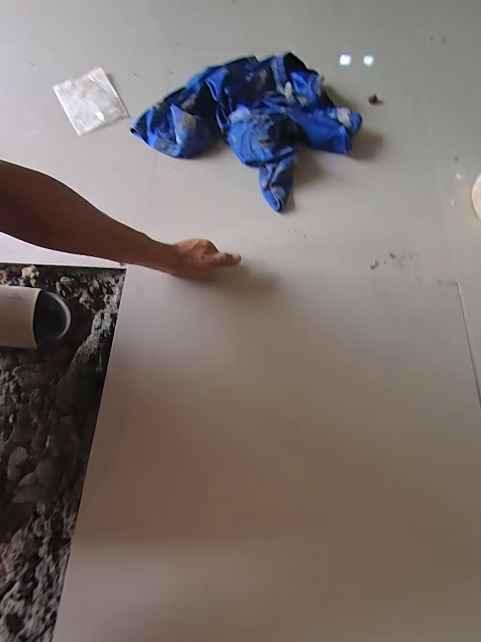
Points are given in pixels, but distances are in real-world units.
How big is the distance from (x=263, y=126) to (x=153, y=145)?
0.785 ft

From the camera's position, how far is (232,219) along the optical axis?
0.589 metres

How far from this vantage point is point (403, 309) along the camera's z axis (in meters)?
0.495

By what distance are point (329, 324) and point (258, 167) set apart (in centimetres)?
36.0

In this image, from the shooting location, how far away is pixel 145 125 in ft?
1.842

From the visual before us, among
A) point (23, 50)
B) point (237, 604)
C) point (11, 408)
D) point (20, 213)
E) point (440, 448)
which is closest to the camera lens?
point (20, 213)

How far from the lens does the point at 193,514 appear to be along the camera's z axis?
42.0 centimetres

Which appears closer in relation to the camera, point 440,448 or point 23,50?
point 440,448

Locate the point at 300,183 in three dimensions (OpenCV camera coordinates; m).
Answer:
(0.126, -0.288, 0.546)

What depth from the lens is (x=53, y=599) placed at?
35.6 cm

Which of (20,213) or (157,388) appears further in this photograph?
(157,388)

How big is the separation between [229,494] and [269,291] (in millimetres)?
354

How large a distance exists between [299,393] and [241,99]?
0.617 metres

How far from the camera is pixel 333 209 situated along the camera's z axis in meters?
0.533

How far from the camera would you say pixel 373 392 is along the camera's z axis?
544 millimetres

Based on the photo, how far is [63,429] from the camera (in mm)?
432

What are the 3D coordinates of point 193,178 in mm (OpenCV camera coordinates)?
(-103, -314, 575)

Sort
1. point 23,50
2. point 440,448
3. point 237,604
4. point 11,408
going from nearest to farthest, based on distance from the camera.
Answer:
point 237,604, point 11,408, point 440,448, point 23,50

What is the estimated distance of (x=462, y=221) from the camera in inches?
21.05

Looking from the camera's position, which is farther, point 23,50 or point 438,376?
point 23,50

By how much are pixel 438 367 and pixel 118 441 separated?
2.014 ft

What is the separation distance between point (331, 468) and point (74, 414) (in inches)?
18.30

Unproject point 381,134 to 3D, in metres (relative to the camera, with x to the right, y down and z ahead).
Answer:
(0.304, -0.402, 0.561)
